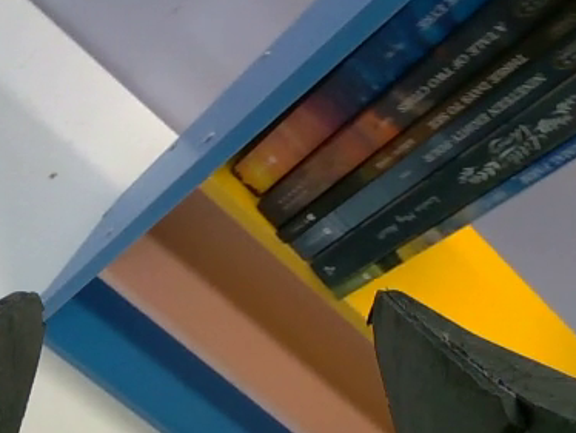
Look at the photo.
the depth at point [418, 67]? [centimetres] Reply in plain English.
It's about 28.9 cm away.

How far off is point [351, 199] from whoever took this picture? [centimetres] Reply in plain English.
It's about 33.5 cm away.

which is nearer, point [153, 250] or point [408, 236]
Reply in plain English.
Point [408, 236], it seems.

